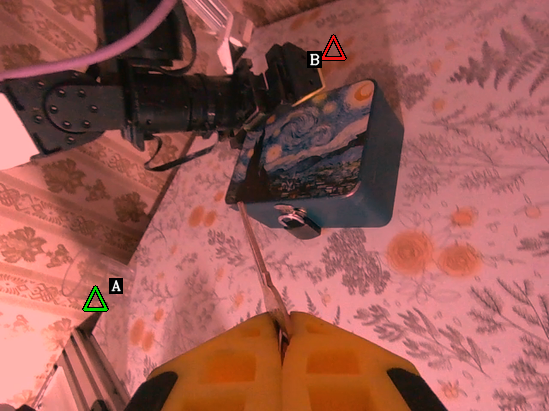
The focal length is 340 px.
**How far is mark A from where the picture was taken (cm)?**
Roughly 59.5 cm

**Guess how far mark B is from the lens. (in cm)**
Roughly 51.8 cm

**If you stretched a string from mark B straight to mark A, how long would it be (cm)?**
Roughly 59.0 cm

